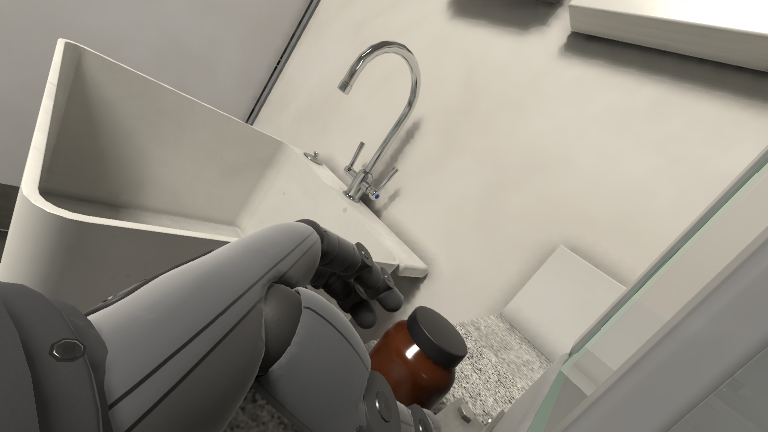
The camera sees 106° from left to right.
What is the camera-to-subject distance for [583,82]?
0.56 m

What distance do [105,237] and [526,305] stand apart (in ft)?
1.83

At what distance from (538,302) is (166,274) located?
0.54 m

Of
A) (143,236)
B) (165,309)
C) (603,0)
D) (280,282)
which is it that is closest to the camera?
(165,309)

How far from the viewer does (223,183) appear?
82.9cm

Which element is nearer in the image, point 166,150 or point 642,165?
point 642,165

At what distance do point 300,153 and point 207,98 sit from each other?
62.8cm

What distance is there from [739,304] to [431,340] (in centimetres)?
12.8

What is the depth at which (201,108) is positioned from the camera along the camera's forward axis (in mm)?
702

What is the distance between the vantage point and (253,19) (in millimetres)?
1131

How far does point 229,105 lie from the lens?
1251 mm

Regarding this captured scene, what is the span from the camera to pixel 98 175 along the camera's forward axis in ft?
2.12

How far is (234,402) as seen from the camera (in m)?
0.06

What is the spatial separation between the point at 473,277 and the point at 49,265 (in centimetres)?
59.1

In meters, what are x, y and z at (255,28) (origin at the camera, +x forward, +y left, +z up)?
(1.151, 0.502, 0.732)

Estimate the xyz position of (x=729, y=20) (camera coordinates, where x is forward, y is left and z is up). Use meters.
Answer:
(0.406, -0.476, 0.269)

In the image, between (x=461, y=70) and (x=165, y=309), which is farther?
(x=461, y=70)

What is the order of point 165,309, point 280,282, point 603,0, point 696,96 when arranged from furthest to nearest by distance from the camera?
1. point 603,0
2. point 696,96
3. point 280,282
4. point 165,309

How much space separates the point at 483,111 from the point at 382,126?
291mm

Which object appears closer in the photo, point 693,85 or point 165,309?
point 165,309

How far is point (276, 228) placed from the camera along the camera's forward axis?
0.366ft

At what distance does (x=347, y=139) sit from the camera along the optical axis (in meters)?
0.93

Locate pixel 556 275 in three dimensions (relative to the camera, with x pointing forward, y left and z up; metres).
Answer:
(0.489, -0.286, -0.099)
